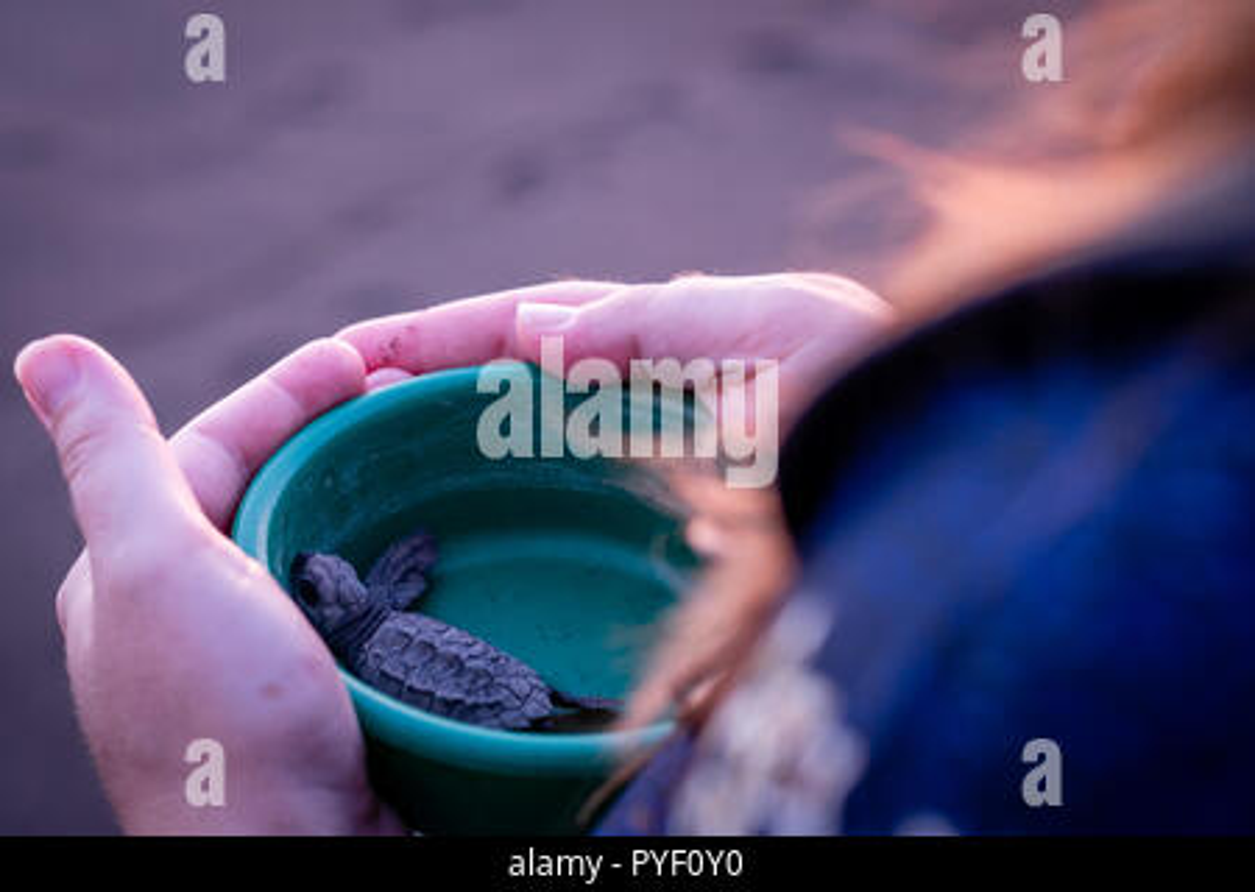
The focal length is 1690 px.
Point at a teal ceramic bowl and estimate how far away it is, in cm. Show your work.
Position in the image: (486, 578)
Edges: (391, 388), (575, 829)
Apparent size = √((575 − 391)² + (829 − 388)²) = 478 px
Real size ≈ 10.2 cm
Depth = focal length × real size / apparent size = 1690 × 10.2 / 478 = 36.1 cm
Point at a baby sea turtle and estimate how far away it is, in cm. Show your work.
Position in the image: (425, 645)
Edges: (294, 567), (606, 714)
Apparent size = √((606 − 294)² + (714 − 567)²) = 345 px
Real size ≈ 6.9 cm
Depth = focal length × real size / apparent size = 1690 × 6.9 / 345 = 33.8 cm
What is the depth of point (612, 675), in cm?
35.3
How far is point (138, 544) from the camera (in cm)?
30.5
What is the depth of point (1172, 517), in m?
0.205
